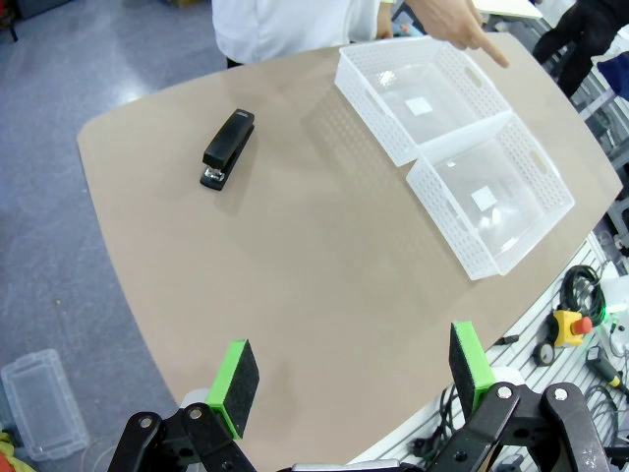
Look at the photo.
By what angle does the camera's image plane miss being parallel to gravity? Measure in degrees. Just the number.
65
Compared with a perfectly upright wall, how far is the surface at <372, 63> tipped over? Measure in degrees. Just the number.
10
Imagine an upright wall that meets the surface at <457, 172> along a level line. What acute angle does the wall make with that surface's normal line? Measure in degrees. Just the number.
0
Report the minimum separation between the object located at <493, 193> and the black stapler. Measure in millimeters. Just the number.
174
